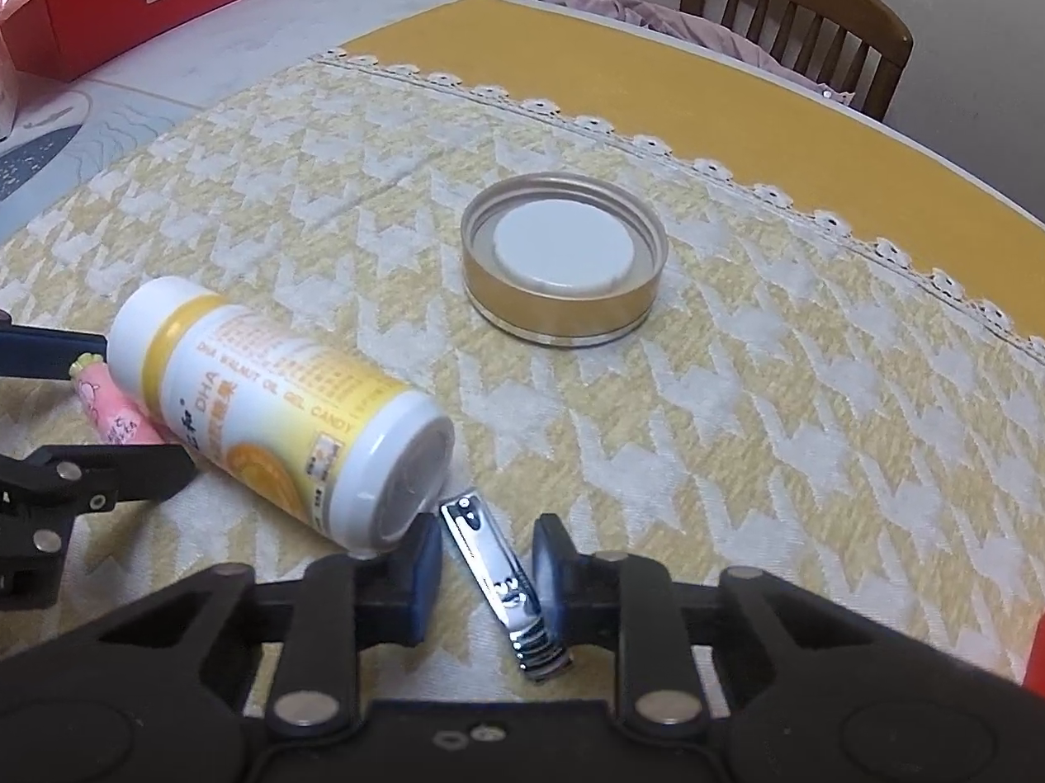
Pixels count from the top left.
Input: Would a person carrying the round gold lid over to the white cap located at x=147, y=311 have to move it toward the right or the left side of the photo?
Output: Left
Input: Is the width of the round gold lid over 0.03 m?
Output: Yes
